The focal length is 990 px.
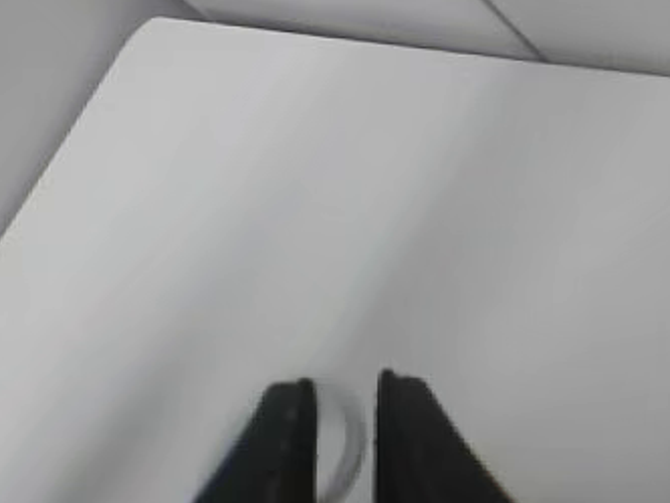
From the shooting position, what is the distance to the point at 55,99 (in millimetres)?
712

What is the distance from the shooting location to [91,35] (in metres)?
0.71

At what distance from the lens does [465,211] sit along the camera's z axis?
344 millimetres

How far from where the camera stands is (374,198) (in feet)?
1.28

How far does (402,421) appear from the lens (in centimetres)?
10.4

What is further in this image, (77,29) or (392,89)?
(77,29)

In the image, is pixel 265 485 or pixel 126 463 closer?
pixel 265 485

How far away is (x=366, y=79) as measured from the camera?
0.44 m

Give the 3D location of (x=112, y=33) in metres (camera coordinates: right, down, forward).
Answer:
(-0.162, -0.159, 0.723)

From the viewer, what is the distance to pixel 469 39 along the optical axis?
1.306 feet

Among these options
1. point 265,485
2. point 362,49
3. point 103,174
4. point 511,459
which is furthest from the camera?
point 103,174

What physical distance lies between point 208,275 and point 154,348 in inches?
1.71

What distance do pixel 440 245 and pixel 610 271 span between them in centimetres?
7.6

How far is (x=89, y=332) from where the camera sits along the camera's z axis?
52.9cm

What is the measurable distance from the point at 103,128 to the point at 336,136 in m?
0.28

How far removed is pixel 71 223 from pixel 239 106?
164 millimetres

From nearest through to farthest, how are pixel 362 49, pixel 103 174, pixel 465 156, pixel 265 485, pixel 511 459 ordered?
pixel 265 485 < pixel 511 459 < pixel 465 156 < pixel 362 49 < pixel 103 174

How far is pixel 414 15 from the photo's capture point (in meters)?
0.41

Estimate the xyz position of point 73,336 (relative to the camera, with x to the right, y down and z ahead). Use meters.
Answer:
(-0.142, 0.046, 0.543)

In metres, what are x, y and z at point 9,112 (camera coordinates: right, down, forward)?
(-0.227, -0.097, 0.696)

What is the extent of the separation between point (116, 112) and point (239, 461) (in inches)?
23.48

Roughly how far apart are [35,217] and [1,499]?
0.766 feet

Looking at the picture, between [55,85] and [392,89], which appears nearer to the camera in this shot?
[392,89]
